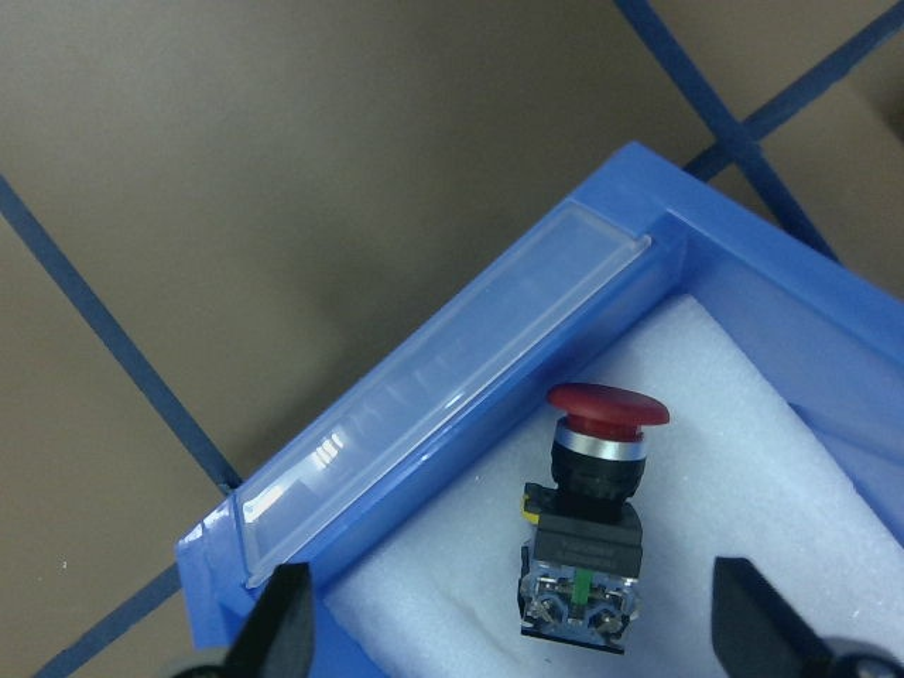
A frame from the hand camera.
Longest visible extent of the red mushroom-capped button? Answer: 35 millimeters, roughly.
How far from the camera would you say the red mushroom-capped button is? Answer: Roughly 197 millimeters from the viewpoint.
